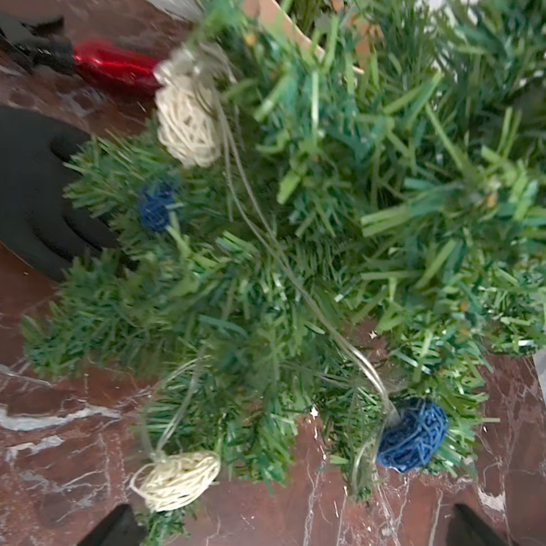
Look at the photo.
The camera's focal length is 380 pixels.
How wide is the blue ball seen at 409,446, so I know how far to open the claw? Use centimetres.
1.8 centimetres
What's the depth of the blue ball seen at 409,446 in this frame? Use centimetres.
14.3 centimetres
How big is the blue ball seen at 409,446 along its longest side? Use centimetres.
2.9 centimetres
